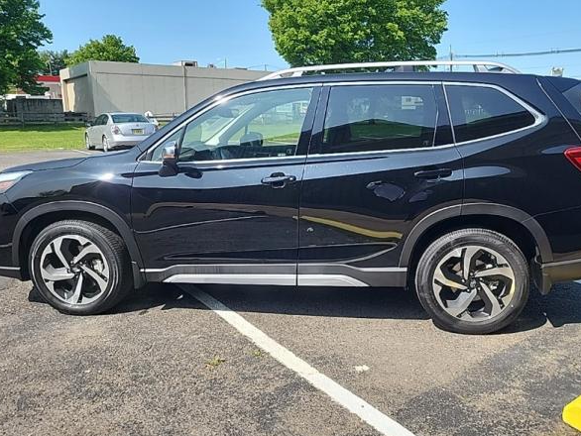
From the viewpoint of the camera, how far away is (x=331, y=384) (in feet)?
10.1

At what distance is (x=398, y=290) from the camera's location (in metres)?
4.64

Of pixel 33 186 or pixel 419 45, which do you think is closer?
pixel 33 186

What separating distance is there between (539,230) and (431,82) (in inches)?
51.8

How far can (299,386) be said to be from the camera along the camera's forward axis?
3.08m

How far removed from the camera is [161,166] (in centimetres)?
389

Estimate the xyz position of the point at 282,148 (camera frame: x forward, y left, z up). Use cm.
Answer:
(379, 6, 52)

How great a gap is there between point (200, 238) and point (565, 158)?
2.69 meters

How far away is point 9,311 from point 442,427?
353 cm

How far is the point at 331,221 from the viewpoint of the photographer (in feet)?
12.1

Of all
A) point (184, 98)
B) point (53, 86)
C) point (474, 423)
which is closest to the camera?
point (474, 423)

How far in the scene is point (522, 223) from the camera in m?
3.49

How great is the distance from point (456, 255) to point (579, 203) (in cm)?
91

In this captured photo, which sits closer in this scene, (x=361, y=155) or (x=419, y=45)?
(x=361, y=155)

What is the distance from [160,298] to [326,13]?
35498 millimetres

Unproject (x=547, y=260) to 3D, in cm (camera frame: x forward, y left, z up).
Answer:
(353, -183, -30)

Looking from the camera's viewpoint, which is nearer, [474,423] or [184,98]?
[474,423]

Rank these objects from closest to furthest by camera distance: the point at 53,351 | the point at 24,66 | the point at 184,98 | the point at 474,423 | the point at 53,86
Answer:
1. the point at 474,423
2. the point at 53,351
3. the point at 24,66
4. the point at 184,98
5. the point at 53,86

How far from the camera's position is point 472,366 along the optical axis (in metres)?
3.27

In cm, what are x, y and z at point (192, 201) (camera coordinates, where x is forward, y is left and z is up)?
(383, 72, 12)

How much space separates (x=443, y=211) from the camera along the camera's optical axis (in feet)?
11.6

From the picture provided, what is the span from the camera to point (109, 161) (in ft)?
13.3

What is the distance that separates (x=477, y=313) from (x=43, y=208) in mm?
3398
